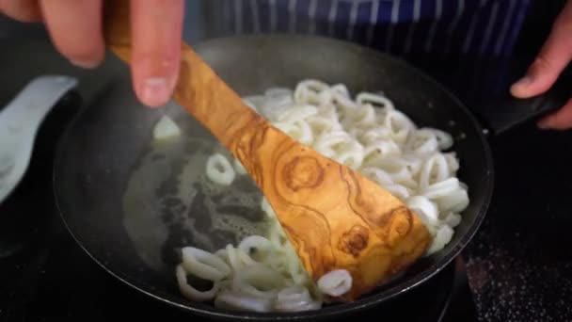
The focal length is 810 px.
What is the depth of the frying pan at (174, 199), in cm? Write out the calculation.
Edge pixels: (54, 177), (494, 177)
Real size ≈ 30.0 cm
Size in the image = 494 - 54 = 440 px
Depth = focal length · real size / size in the image = 810 · 30.0 / 440 = 55.2 cm
